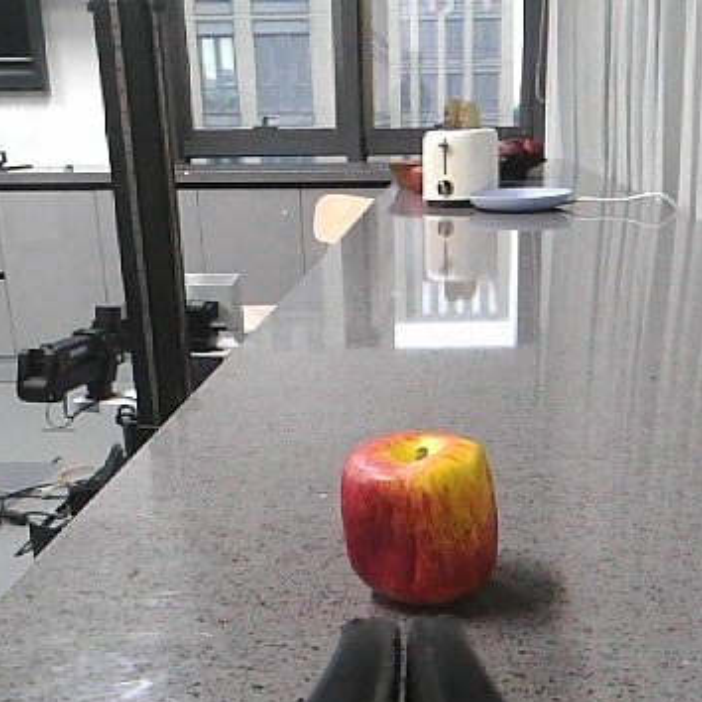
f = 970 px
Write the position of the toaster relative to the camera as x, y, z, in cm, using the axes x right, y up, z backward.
(11.4, 61.6, -216.6)
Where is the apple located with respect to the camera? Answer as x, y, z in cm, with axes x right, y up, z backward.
(0.6, -2.9, -38.1)
